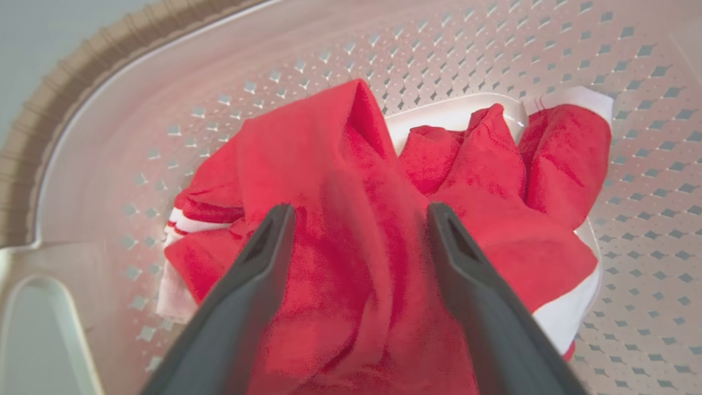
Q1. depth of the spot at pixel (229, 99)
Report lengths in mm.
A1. 161 mm.

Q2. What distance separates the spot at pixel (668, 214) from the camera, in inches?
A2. 7.1 in.

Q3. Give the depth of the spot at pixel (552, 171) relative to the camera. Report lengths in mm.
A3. 189 mm.

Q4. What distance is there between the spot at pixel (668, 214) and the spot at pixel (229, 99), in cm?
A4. 23.7 cm.

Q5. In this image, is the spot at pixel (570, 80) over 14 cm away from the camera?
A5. Yes.

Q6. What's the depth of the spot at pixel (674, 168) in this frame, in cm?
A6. 17.0 cm.

